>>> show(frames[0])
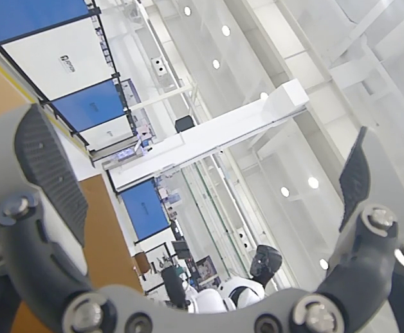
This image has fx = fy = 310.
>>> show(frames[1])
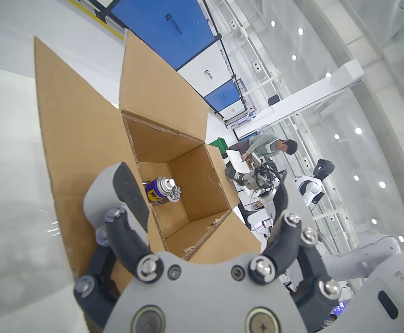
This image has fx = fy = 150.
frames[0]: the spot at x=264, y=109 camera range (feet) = 21.4
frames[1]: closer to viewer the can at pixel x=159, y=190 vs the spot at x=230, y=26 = can at pixel x=159, y=190
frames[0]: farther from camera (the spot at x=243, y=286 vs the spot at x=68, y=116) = spot at x=68, y=116
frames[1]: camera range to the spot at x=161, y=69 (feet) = 0.9
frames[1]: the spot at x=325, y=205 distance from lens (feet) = 18.8
